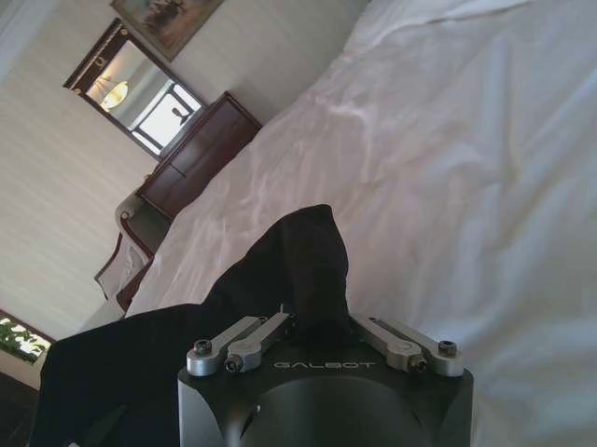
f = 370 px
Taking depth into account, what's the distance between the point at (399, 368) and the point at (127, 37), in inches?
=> My estimate is 143.4 inches.
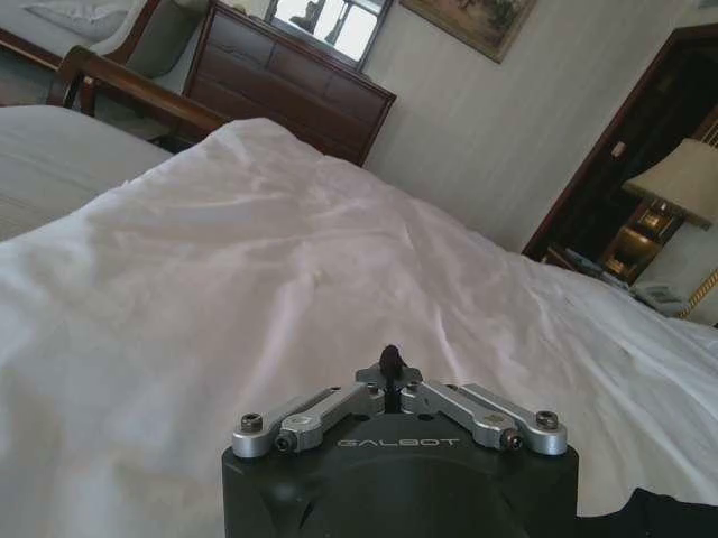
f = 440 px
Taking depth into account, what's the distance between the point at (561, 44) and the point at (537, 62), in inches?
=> My estimate is 7.3 inches.
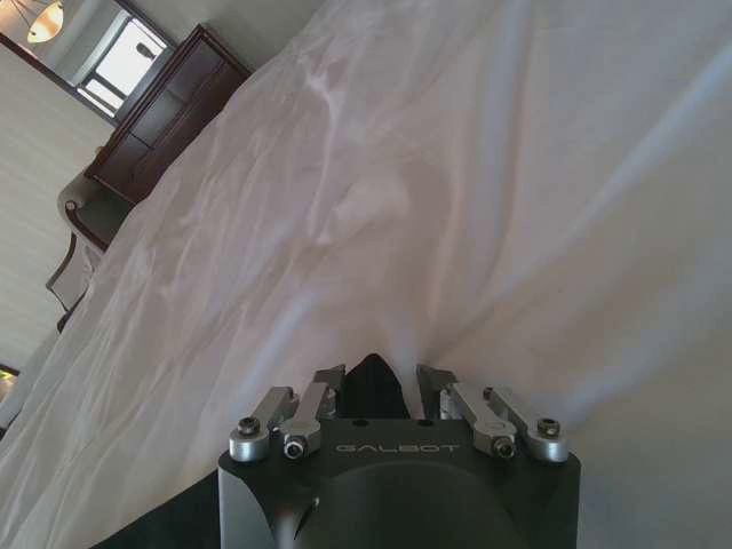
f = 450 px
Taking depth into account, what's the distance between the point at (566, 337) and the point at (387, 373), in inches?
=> My estimate is 3.3 inches.
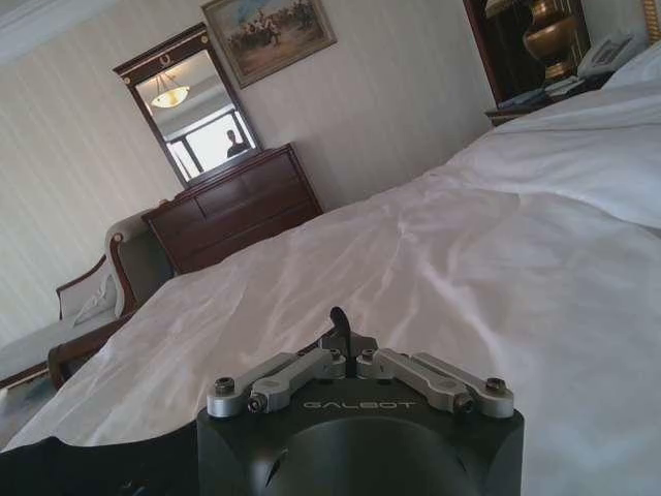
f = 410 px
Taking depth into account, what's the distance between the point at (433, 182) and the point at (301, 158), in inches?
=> My estimate is 85.1 inches.
